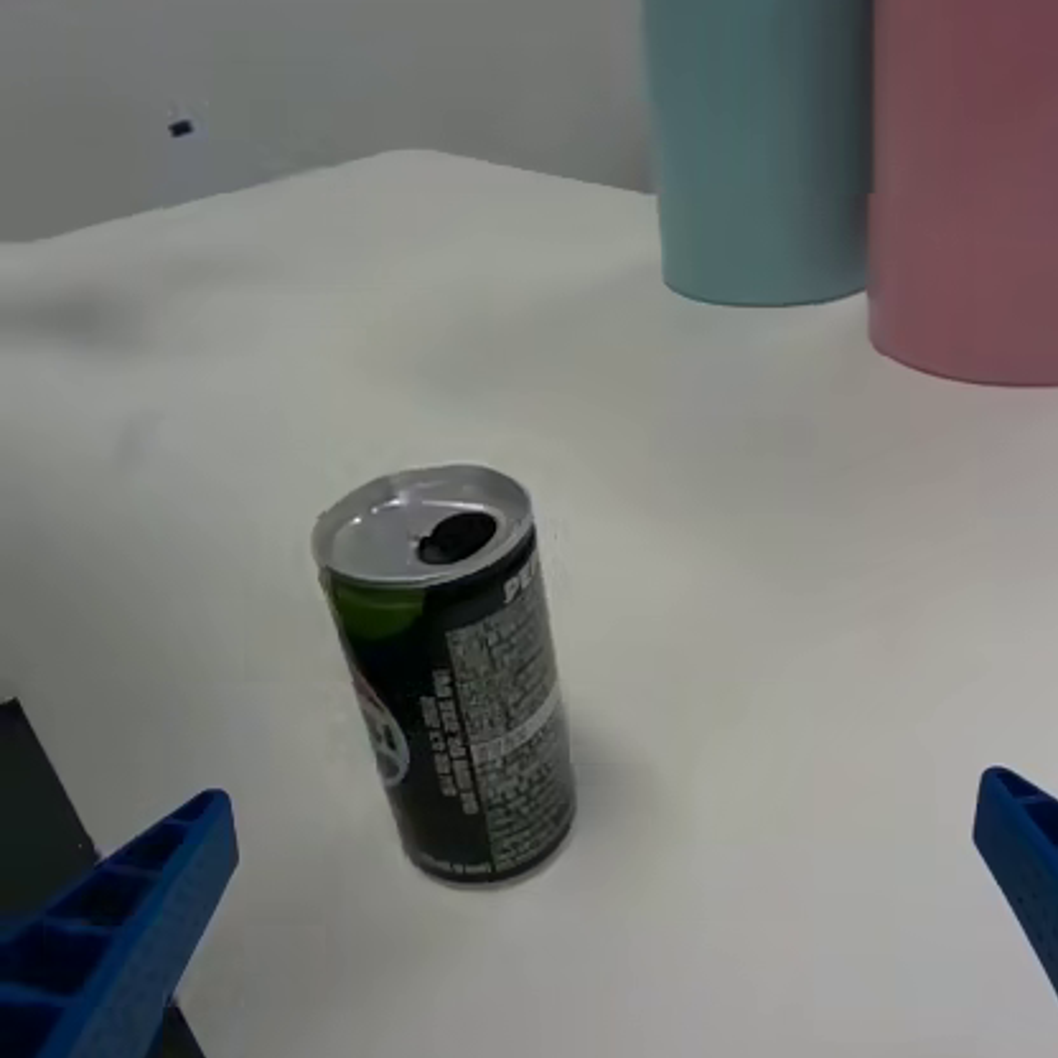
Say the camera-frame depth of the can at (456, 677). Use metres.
0.232 m
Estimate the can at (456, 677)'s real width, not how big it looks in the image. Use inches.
2.0 in
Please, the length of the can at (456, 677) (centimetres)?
11.3 cm
